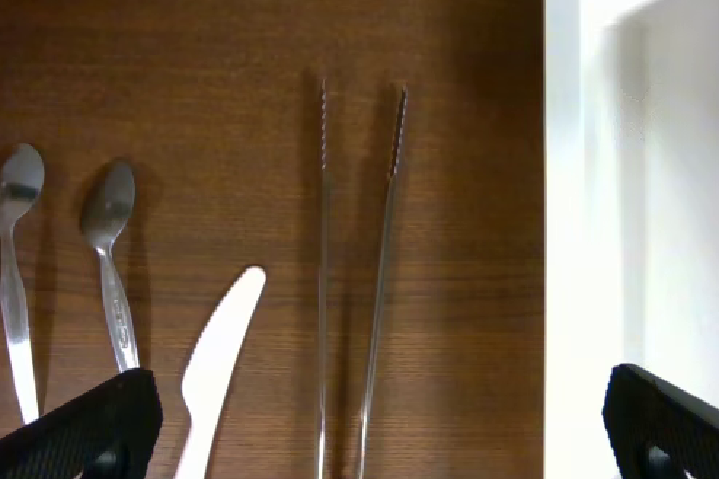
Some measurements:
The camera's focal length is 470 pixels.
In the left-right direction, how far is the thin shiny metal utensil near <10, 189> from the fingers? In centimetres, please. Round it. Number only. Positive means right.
-18
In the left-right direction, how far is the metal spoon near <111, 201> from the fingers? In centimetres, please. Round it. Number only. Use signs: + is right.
-14
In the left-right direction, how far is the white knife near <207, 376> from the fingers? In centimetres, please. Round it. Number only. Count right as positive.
-9
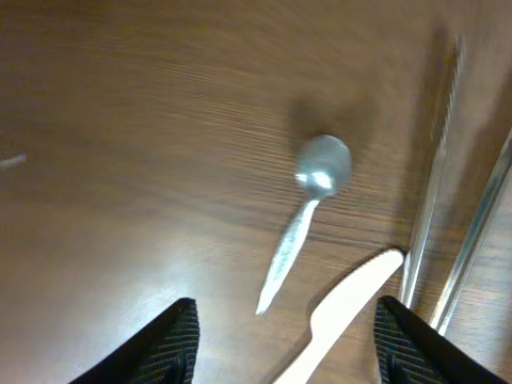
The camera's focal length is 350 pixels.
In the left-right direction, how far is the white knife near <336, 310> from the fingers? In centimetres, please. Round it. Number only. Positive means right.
3
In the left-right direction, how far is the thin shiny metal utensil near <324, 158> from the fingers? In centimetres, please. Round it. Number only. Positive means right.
2
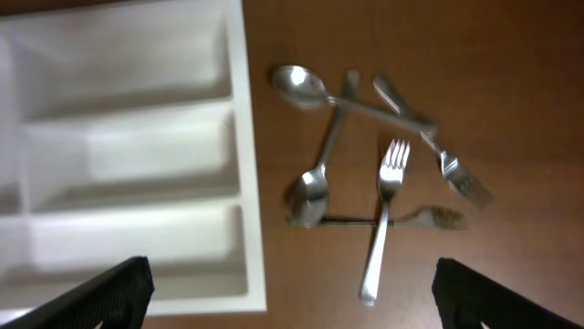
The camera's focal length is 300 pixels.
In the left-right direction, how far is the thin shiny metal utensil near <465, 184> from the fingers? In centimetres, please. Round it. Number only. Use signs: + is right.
20
